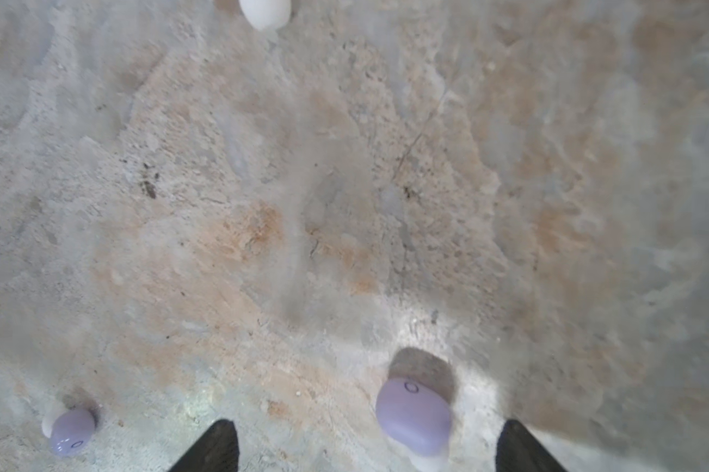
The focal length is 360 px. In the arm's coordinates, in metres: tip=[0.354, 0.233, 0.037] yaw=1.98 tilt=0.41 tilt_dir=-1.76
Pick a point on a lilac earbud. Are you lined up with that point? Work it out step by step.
Lilac earbud: pixel (412, 413)
Where the gripper would land: (375, 397)
Gap right in the image ≈ 0.012 m
Gap up in the image ≈ -0.001 m
Image right, in the arm's axes = (cos(yaw), sin(yaw)) = (cos(1.98), sin(1.98)) = (-0.398, 0.917)
Image up, in the arm's axes = (-sin(yaw), cos(yaw)) = (-0.917, -0.398)
Move = gap right × image right + gap up × image up = 0.012 × (-0.398, 0.917) + (-0.001) × (-0.917, -0.398) = (-0.004, 0.011) m
New position = tip + move = (0.354, 0.233) + (-0.004, 0.011) = (0.350, 0.244) m
Distance to move = √((-0.004)² + 0.011²) = 0.012 m
Lined up (within 0.02 m)? 0.012 < 0.02, so yes
